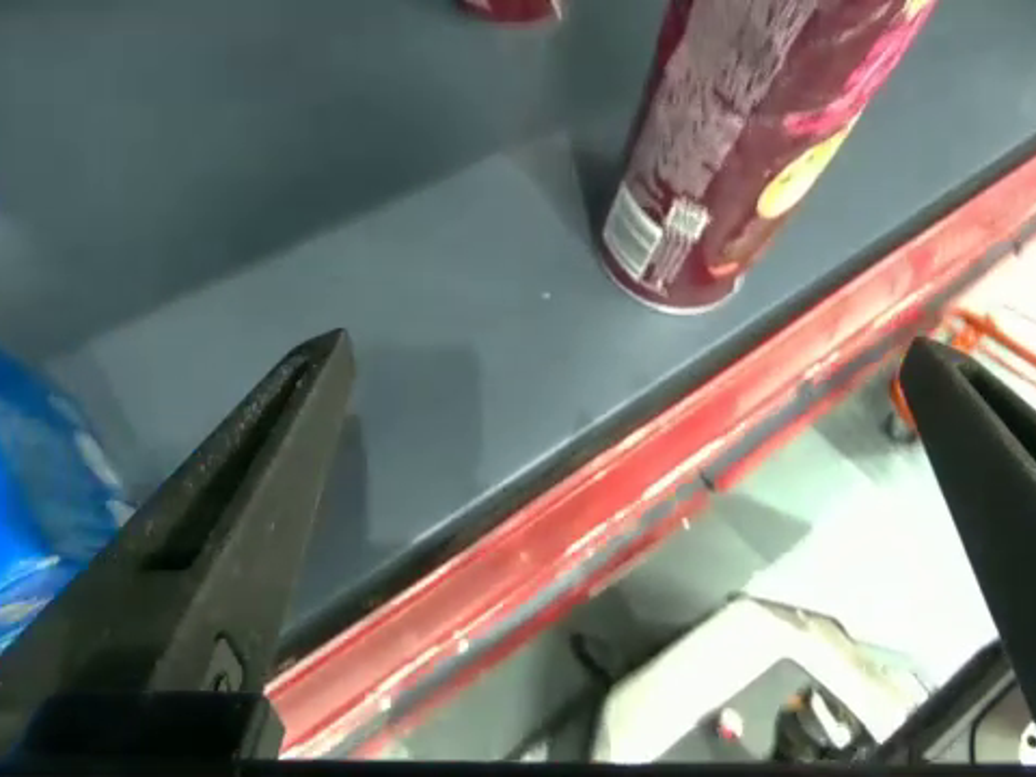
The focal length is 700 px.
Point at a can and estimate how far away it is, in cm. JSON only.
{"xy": [771, 72], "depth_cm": 17.2}
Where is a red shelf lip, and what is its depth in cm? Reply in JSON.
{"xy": [335, 691], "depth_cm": 23.5}
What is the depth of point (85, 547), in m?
0.15
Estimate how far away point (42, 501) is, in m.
0.15
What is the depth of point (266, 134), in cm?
28.7
